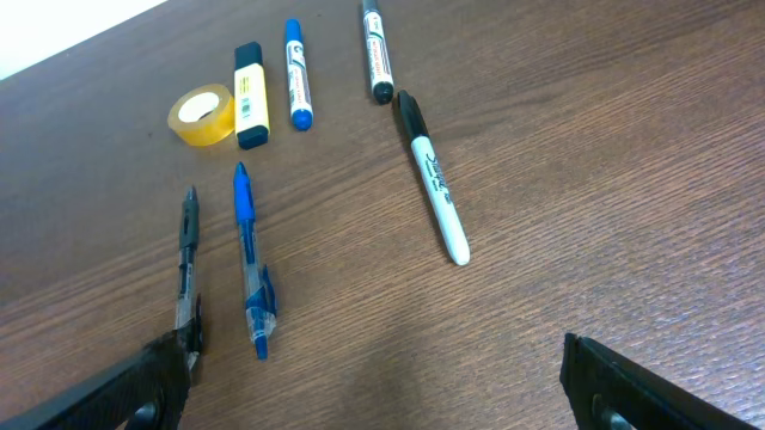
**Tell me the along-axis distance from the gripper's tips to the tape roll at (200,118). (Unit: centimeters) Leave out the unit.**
24.0

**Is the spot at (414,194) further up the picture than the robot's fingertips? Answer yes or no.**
Yes

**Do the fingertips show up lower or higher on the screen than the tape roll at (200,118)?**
Lower

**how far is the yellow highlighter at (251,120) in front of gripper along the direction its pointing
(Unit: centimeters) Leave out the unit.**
22.2

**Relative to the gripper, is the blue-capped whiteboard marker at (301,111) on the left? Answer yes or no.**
Yes

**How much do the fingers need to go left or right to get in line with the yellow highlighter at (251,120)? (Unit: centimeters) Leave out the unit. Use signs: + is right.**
-9.7

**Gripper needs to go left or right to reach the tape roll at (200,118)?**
left

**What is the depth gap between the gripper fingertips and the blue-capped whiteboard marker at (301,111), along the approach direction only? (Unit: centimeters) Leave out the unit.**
21.8

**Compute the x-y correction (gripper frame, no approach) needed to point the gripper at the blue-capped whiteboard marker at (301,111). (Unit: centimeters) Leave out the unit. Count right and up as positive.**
-5.8, 2.1

